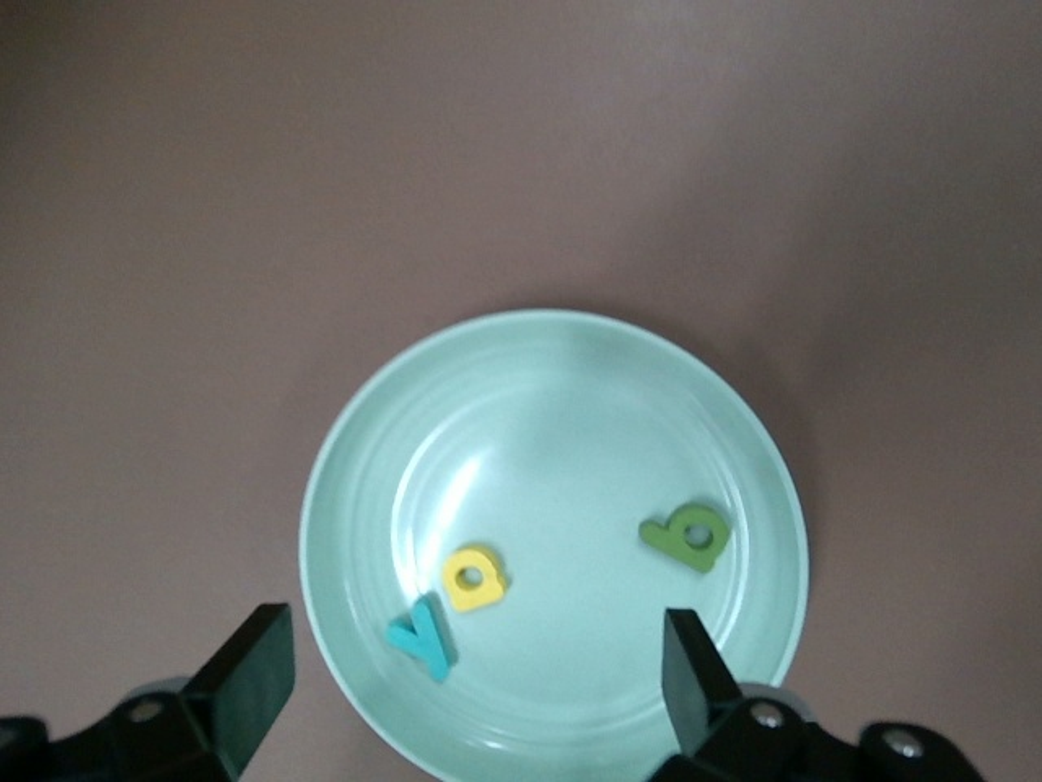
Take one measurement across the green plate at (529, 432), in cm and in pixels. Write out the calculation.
Physical span ≈ 19.7 cm
Edge pixels: (300, 545), (806, 545)
Span in the image = 806 - 300 = 506 px
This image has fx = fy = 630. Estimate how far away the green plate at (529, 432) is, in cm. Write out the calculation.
Distance from the camera = focal length · physical span / span in the image = 630 · 19.7 / 506 = 24.5 cm
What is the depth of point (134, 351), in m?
0.289
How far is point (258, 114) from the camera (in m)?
0.273
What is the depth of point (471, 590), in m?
0.265
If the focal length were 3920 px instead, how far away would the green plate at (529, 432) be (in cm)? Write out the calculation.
Distance from the camera = focal length · physical span / span in the image = 3920 · 19.7 / 506 = 152.6 cm
